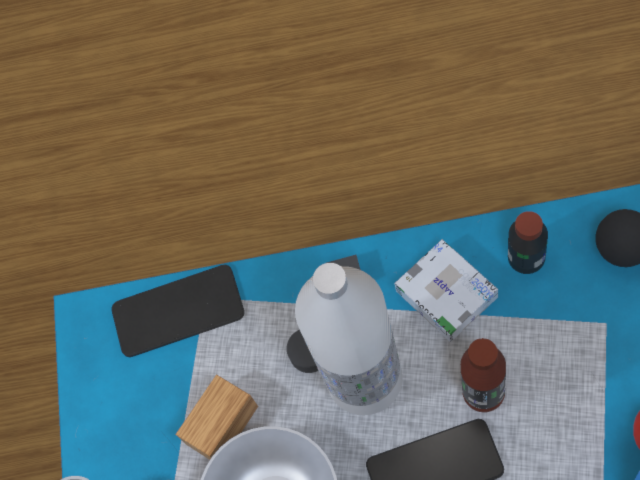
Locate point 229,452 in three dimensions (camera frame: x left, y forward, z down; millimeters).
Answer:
(100, 1247, 236)

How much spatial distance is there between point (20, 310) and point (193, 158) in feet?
1.547

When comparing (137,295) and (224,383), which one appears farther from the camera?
(137,295)

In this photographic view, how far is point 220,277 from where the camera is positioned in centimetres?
136.6

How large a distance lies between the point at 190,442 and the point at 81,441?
153mm

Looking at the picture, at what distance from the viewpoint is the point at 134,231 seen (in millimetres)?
2313

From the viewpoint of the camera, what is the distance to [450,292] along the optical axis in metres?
1.297

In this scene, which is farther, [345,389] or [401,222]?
[401,222]

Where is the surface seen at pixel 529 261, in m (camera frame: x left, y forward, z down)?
(-0.240, 1.287, 0.025)

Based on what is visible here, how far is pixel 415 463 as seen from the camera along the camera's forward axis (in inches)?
48.89

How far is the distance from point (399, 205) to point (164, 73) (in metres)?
0.617

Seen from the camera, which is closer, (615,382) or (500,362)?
(500,362)

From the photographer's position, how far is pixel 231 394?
126.0 centimetres

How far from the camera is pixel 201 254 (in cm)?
227.1

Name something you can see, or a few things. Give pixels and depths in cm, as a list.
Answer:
- phone (177,310): 135.6 cm
- ball (620,238): 125.7 cm

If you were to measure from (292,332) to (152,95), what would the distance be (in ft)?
4.044

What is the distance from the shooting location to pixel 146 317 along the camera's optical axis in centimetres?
135.8

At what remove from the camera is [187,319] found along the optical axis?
53.12 inches
